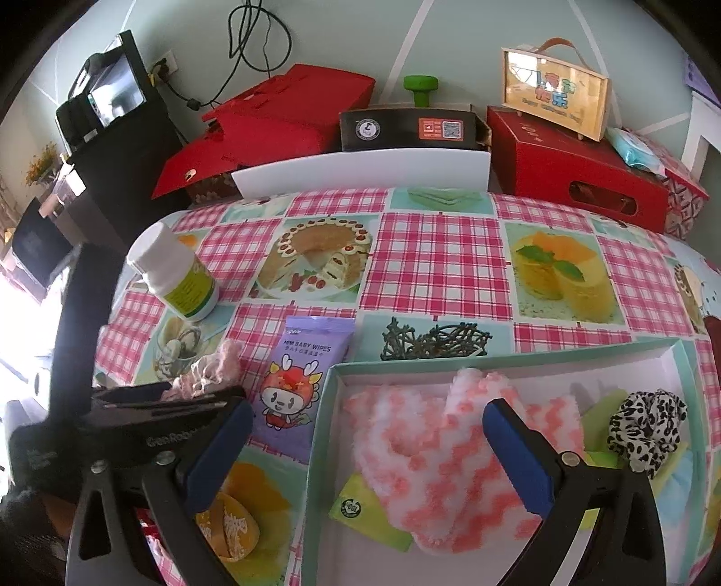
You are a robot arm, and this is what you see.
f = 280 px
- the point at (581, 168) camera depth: 26.2 centimeters
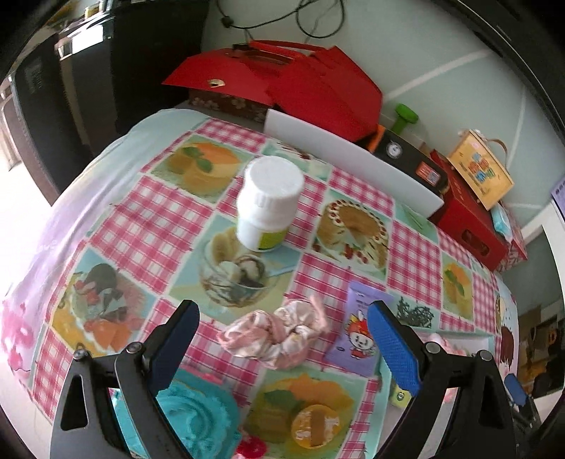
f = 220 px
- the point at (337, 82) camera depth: 32.2 centimeters
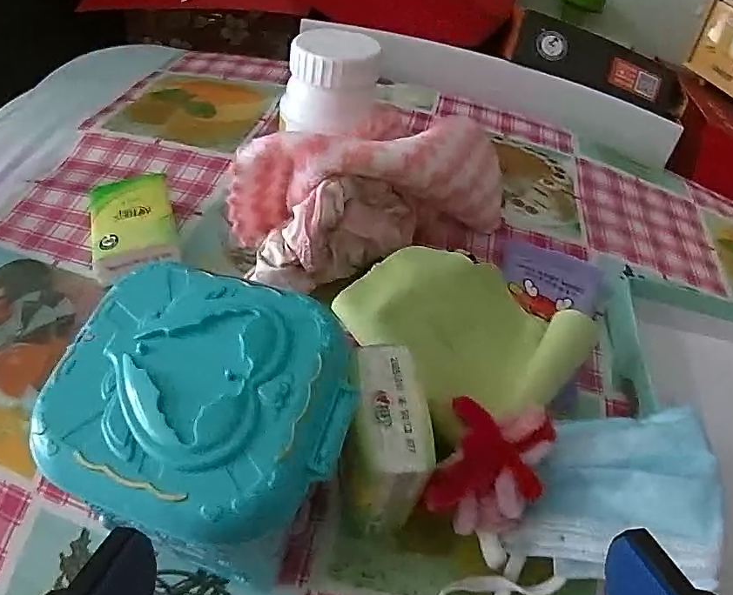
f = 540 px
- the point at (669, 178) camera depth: 42.5 centimeters
